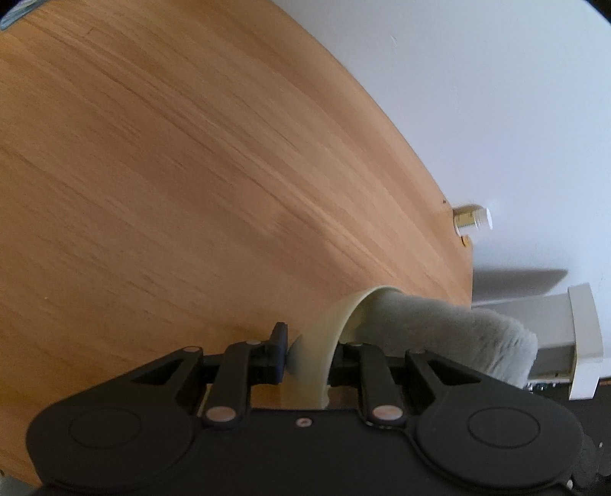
What is the distance between the camera and point x=114, y=432? Round it. Write numbers in words. -> Four centimetres.
Find the distance between the white cap at pixel x=484, y=220 and the camera. Round it. Write numbers in words. -> Forty-three centimetres.
camera to the pale yellow-green bowl at pixel x=325, y=343 distance pls
Round it. Write numbers in words. -> Eleven centimetres.
